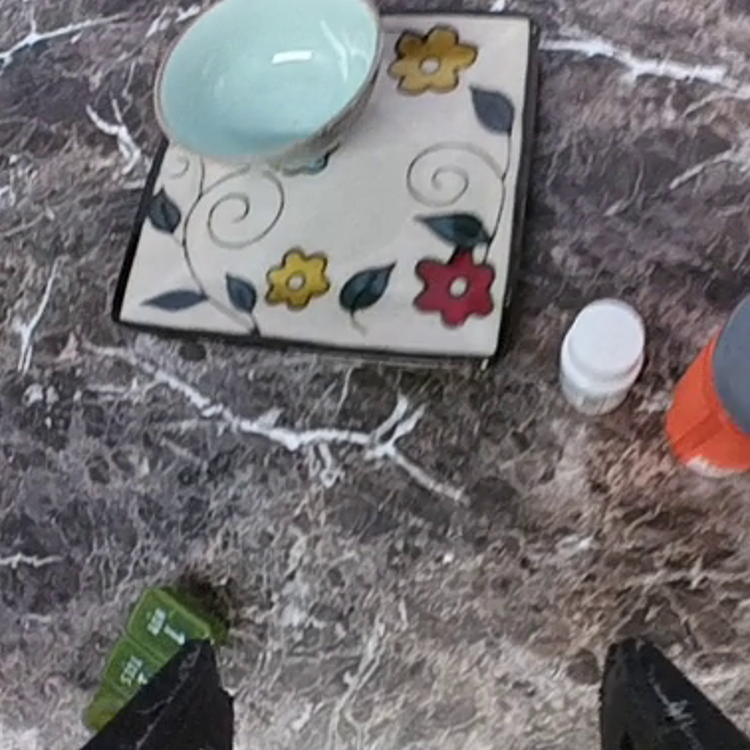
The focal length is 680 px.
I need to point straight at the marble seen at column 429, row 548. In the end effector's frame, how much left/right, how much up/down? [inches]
Right: 0.2 in, down: 5.0 in.

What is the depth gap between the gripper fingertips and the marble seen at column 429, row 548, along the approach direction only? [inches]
~6.3 in.

